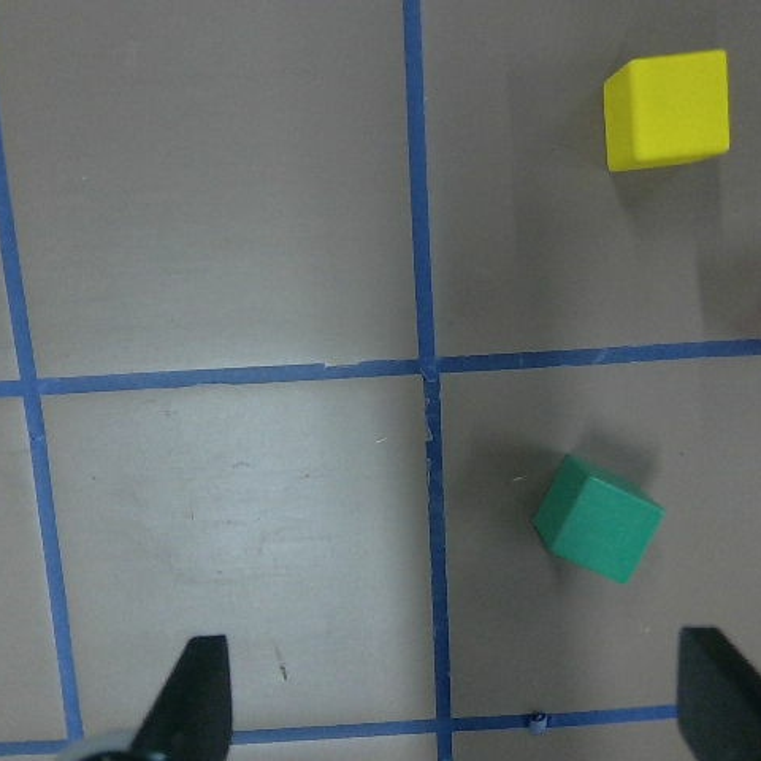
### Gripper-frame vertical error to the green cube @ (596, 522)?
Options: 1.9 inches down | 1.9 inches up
1.9 inches down

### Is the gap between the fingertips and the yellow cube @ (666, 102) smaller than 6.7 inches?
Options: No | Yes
No

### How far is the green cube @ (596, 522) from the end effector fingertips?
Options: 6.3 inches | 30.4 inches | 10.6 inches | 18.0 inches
10.6 inches

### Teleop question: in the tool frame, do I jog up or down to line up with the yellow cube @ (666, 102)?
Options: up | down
up

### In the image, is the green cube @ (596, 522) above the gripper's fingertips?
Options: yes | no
yes

